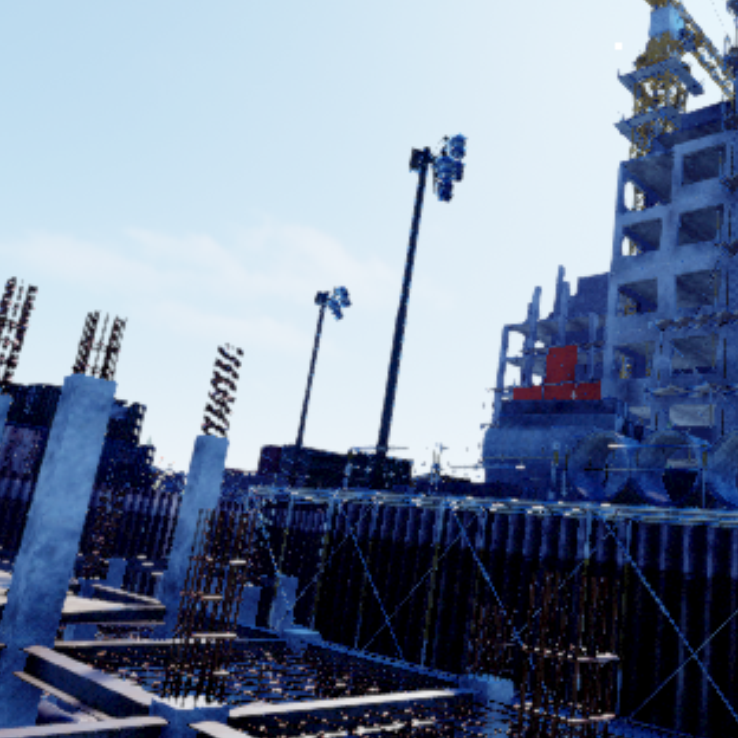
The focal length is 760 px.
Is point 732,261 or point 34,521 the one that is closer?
point 34,521

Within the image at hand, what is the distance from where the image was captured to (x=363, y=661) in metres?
14.2

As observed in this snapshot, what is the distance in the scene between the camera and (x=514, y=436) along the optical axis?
22.4 metres

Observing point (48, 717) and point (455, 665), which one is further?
point (455, 665)

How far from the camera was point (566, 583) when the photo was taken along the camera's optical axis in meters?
5.30

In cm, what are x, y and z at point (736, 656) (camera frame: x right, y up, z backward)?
(668, -523, -1281)

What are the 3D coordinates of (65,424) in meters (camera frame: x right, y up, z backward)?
(-4.63, -0.86, -13.16)

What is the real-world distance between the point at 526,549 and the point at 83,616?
9886 millimetres

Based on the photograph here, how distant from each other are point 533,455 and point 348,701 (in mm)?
12549

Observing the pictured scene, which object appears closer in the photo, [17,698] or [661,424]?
[17,698]

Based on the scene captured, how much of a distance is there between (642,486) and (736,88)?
36415mm

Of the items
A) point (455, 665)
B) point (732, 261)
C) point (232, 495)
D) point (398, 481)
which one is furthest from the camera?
point (232, 495)

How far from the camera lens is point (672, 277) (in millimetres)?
42369

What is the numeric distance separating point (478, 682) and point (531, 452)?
35.2 ft

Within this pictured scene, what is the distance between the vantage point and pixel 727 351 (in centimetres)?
3858

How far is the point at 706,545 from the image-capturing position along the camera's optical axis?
543 inches

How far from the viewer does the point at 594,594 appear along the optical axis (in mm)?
5270

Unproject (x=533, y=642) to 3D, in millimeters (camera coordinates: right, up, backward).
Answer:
(3670, -5973, -16276)

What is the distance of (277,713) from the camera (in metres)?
9.46

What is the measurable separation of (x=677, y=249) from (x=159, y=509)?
33401 millimetres

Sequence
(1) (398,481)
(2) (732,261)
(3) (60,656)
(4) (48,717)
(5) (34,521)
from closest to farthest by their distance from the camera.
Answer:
1. (3) (60,656)
2. (5) (34,521)
3. (4) (48,717)
4. (1) (398,481)
5. (2) (732,261)

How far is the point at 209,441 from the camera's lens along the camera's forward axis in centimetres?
2016

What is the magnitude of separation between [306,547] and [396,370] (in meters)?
15.9
